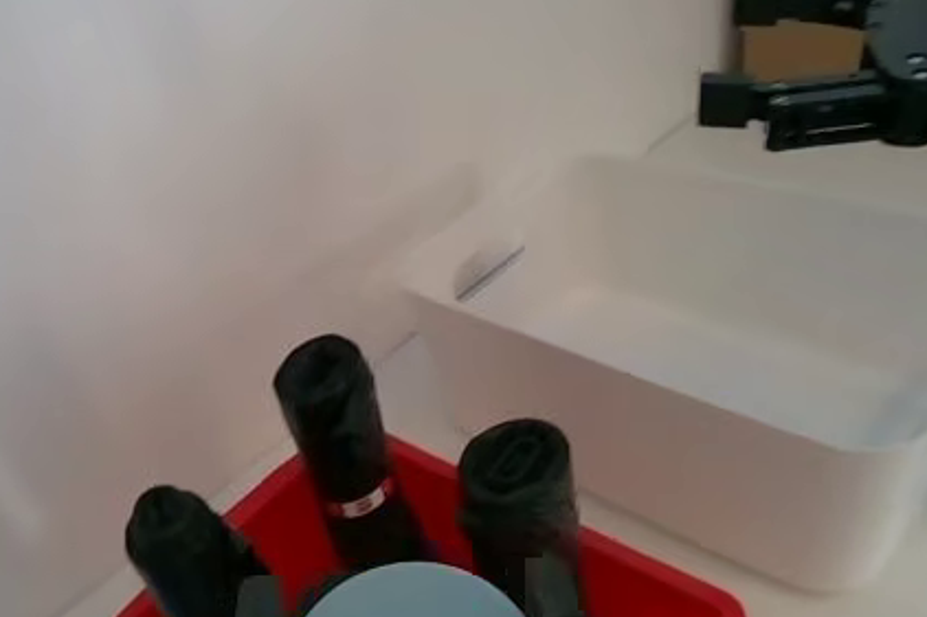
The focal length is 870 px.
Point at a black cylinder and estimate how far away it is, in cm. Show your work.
Location: (194, 561)
Edge pixels: (156, 597), (228, 526)
Span in the image = sqrt((228 - 156)^2 + (597 - 526)^2) = 101 px
Real span: about 3.8 cm
Depth = focal length * real span / span in the image = 870 * 3.8 / 101 = 32.7 cm
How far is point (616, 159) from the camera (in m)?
0.592
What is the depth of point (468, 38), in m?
0.621
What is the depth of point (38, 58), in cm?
41.4
